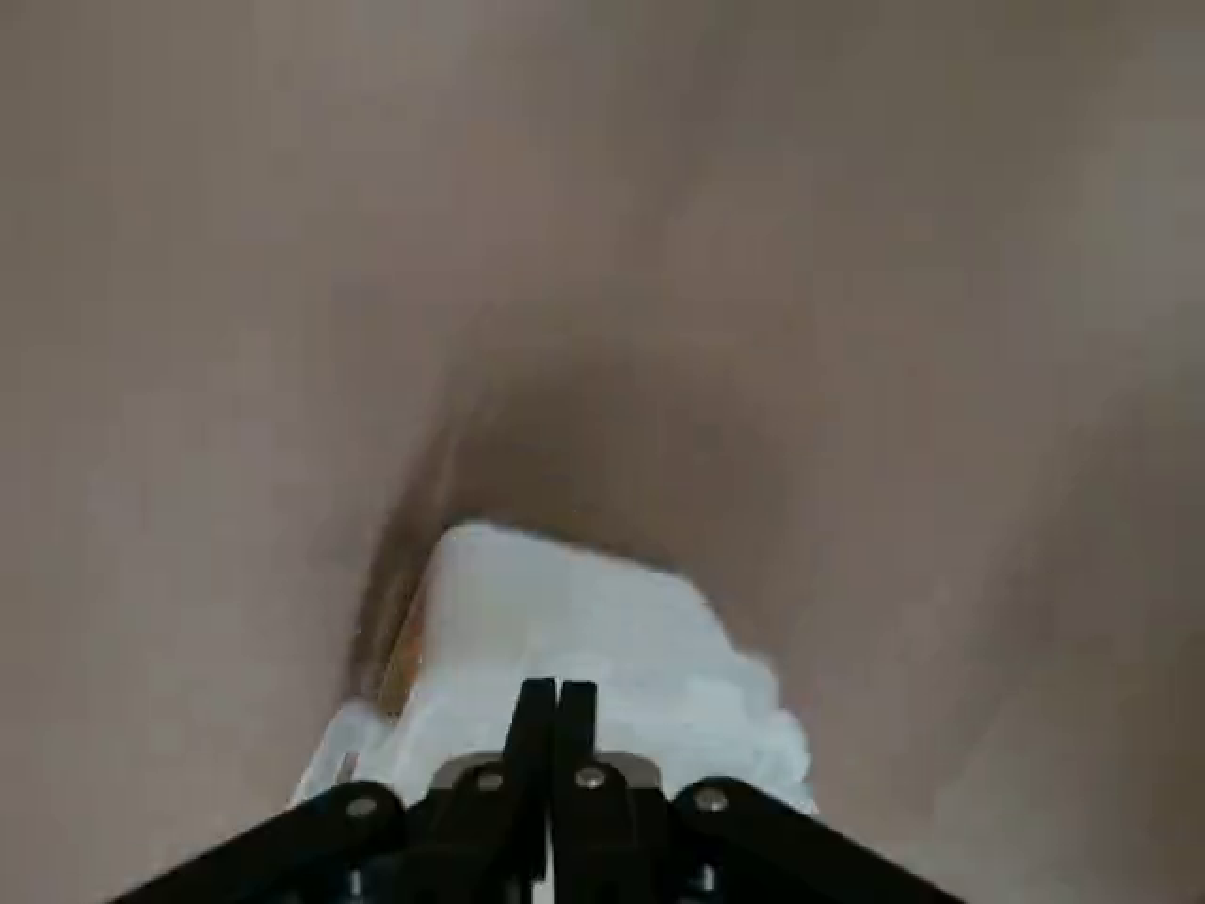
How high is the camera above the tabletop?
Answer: 29.0 centimetres
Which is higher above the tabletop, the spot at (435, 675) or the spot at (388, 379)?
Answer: the spot at (435, 675)
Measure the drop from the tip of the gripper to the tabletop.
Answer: 17.3 centimetres
